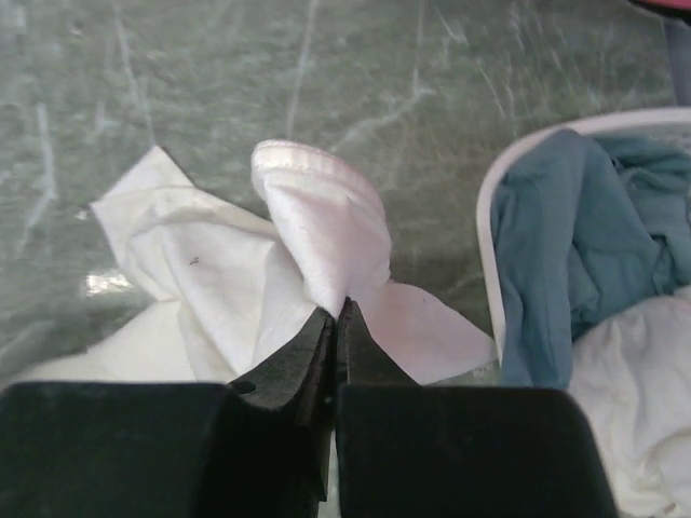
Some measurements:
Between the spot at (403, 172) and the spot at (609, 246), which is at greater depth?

spot at (403, 172)

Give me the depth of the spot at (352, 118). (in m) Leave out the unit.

0.423

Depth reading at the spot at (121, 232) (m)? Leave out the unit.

0.415

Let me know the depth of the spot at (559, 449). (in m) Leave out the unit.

0.031

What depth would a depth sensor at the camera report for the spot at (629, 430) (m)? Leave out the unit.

0.343

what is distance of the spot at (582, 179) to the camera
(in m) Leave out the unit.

0.314

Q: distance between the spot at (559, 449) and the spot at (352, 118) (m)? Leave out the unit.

0.421

